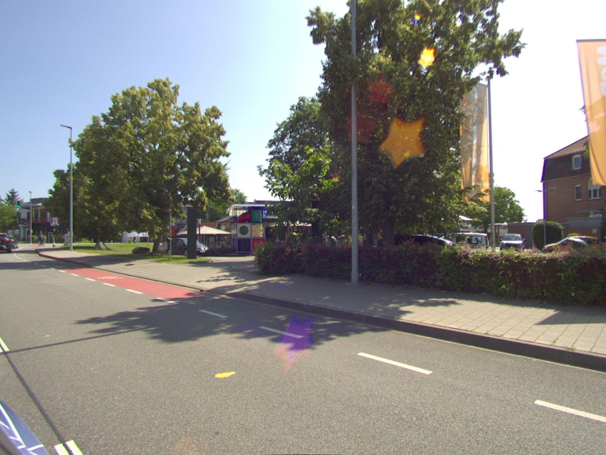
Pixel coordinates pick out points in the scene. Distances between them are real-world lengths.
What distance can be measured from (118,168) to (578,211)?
57.5 m

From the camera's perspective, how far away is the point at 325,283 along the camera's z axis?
10.5 meters

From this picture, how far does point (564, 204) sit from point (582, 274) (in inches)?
2245

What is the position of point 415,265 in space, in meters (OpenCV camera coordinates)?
(2.72, 0.90, 9.09)

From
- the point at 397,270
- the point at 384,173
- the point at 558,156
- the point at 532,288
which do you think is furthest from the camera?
the point at 558,156

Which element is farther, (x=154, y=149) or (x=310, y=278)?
(x=154, y=149)

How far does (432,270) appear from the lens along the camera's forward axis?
29.1 ft

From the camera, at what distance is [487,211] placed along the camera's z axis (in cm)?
1156

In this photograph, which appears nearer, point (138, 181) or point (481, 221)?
point (481, 221)

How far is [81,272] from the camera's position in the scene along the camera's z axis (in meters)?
16.1

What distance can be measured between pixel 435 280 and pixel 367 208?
10.6 feet

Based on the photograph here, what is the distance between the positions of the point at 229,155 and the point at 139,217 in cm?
713

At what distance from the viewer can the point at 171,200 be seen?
23098mm

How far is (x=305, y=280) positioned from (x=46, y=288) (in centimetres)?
746

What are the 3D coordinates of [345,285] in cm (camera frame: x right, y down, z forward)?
(114, 150, 1004)

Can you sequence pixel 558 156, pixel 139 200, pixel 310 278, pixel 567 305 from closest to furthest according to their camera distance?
pixel 567 305, pixel 310 278, pixel 139 200, pixel 558 156

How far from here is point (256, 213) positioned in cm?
3171

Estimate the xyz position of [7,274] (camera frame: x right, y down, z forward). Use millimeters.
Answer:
(-11719, 1799, 15066)

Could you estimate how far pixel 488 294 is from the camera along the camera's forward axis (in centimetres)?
811

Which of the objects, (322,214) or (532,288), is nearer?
(532,288)

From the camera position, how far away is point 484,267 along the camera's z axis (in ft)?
26.6

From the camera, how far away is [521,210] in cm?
7182

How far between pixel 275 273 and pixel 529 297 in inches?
302
